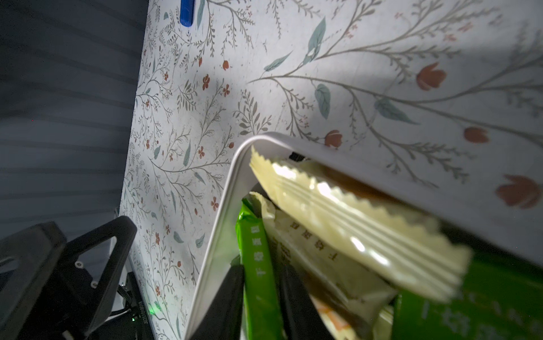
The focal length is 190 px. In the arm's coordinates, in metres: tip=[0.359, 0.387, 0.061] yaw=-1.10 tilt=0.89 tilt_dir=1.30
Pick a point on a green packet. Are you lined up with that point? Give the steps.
Green packet: at (256, 265)
Where the gripper would land, going straight down: (313, 249)
Offset right in the picture ≈ 0.004 m
Offset up in the picture ≈ 0.007 m (as if seen from straight overhead; perspective puts the point's pixel below the landing spot)
Picture right, in the arm's axes = (cos(yaw), sin(yaw)) = (cos(-1.10), sin(-1.10)) = (0.454, -0.891)
Picture up, in the arm's axes = (-sin(yaw), cos(yaw)) = (0.891, 0.454)
Move = offset right · picture right + offset up · picture up = 0.004 · (0.454, -0.891) + 0.007 · (0.891, 0.454) = (0.008, 0.000) m
Target = tip + move = (0.359, 0.387) + (0.008, 0.000) = (0.367, 0.387) m
Length of the move = √(0.008² + 0.000²) = 0.008 m
Lined up (within 0.02 m)? 0.008 < 0.02, so yes
